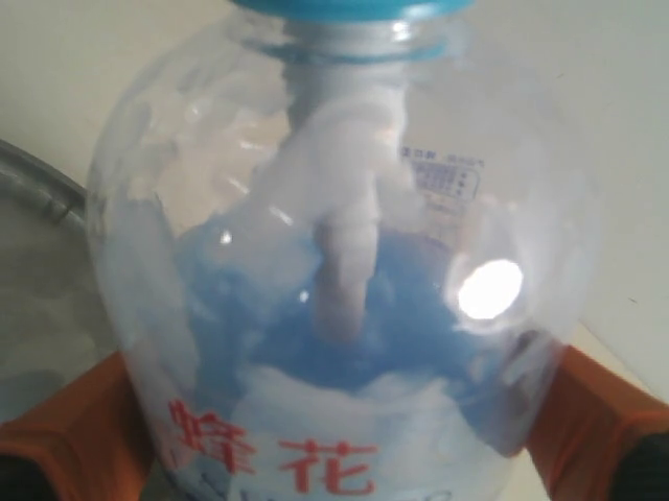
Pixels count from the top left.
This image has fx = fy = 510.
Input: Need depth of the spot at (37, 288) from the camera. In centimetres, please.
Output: Around 21.9 centimetres.
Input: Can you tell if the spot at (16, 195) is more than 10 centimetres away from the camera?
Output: Yes.
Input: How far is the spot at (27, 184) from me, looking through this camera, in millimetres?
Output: Around 237 millimetres.
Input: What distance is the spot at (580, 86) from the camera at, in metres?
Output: Around 0.342 metres.
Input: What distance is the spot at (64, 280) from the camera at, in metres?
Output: Around 0.226 metres.
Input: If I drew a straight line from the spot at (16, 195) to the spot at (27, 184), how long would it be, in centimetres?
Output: Around 0.7 centimetres.
